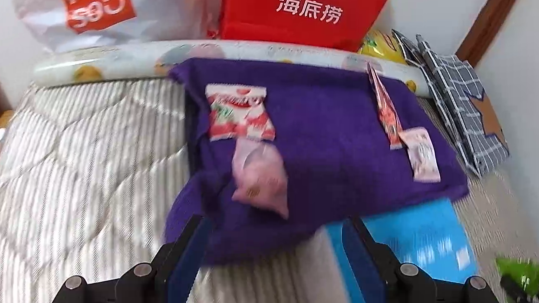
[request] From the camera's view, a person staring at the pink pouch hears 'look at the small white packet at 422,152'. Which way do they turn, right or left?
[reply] Right.
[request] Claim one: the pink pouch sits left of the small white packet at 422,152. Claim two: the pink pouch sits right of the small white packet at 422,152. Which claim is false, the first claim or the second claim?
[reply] The second claim.
